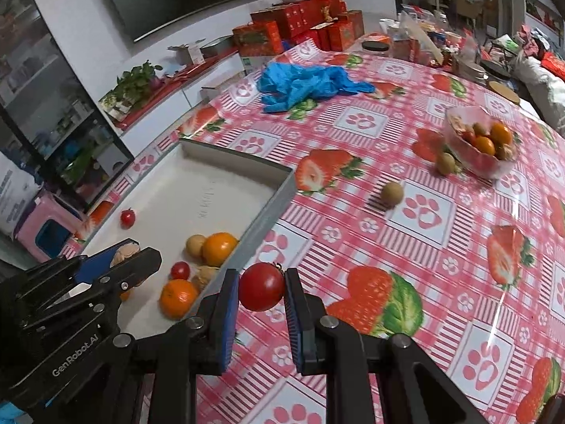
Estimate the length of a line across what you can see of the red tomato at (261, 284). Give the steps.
Physical size ≈ 2.5 cm
Opposite edges: (261, 261), (261, 311)
Size in the image = 311 - 261 = 50 px
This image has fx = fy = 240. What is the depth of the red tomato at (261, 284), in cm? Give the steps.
Distance = focal length · physical size / size in the image = 240 · 2.5 / 50 = 12.0 cm
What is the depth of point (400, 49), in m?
0.526
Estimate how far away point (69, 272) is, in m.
0.134
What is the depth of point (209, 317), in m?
0.083
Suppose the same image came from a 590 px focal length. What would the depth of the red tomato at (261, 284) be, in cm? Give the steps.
Distance = focal length · physical size / size in the image = 590 · 2.5 / 50 = 29.5 cm
